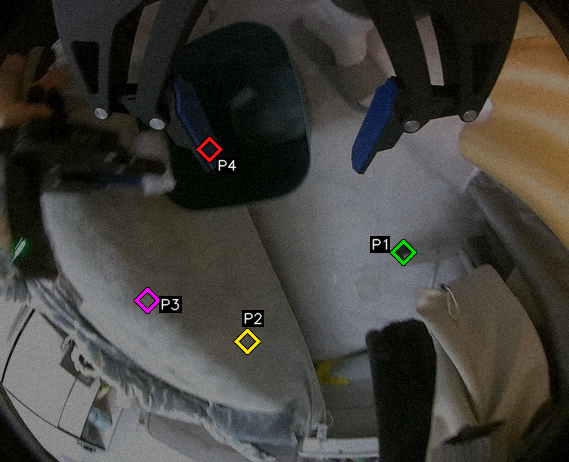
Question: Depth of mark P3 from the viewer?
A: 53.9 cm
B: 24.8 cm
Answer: B

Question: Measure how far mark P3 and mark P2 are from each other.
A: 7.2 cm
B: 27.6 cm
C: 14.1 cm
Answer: B

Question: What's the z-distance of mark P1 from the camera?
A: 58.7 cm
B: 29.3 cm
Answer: A

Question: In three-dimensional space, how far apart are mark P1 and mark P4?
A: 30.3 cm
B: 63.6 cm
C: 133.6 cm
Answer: B

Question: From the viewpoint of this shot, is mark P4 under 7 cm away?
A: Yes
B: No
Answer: B

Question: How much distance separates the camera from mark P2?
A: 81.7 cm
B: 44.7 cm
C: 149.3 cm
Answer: B

